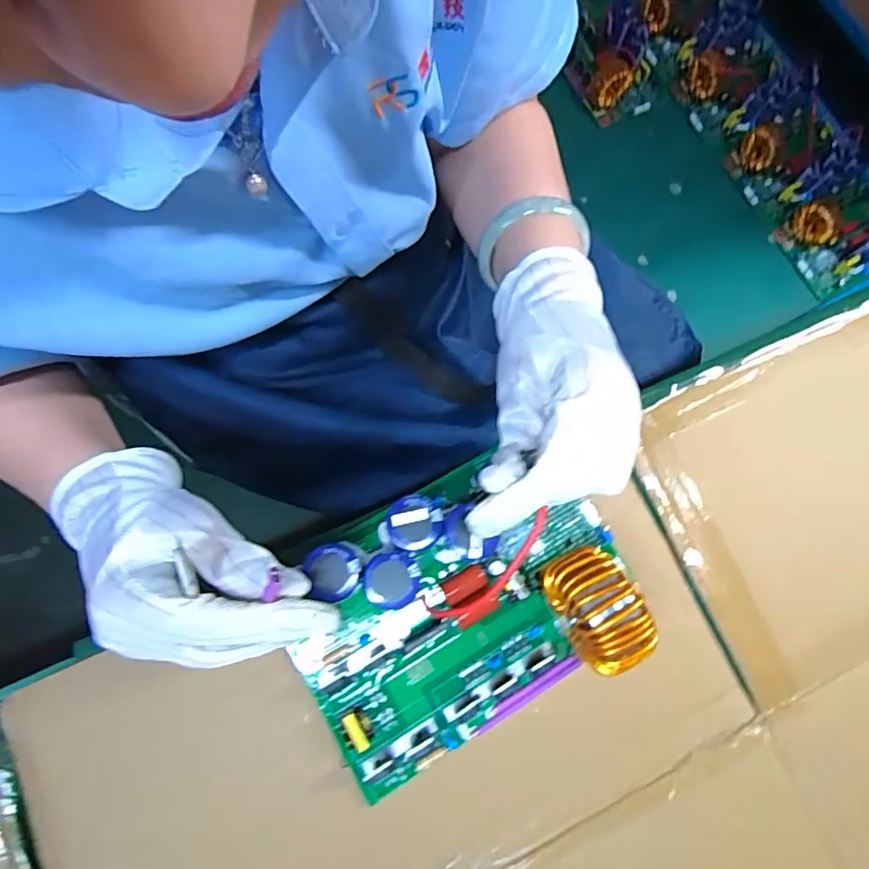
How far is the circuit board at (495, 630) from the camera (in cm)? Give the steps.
Endpoints: (310, 690), (609, 533)
Actual size ~ 18.7 cm
Apparent size = sqrt((609 - 310)**2 + (690 - 533)**2) = 338 px
Focal length ~ 560 px
Distance = focal length * actual size / apparent size = 560 * 18.7 / 338 = 31.0 cm
